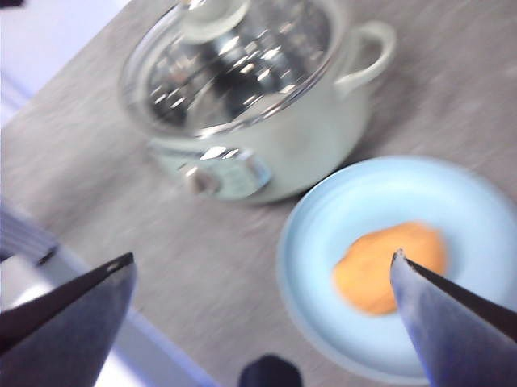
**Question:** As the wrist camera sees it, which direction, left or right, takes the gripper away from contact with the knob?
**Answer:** right

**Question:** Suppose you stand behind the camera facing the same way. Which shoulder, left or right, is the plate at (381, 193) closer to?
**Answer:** right

